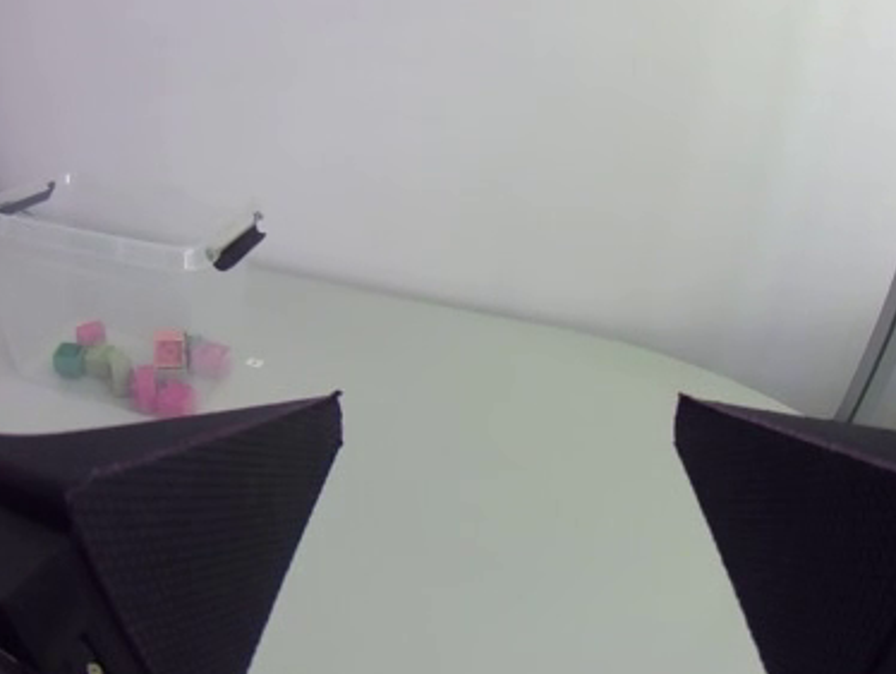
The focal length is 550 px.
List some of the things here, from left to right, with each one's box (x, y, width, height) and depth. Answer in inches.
- pink cube: [132, 365, 26, 48]; 15.7 in
- pink cube: [153, 331, 34, 38]; 15.3 in
- pink cube: [156, 379, 40, 38]; 16.1 in
- pink cube: [189, 341, 41, 38]; 16.6 in

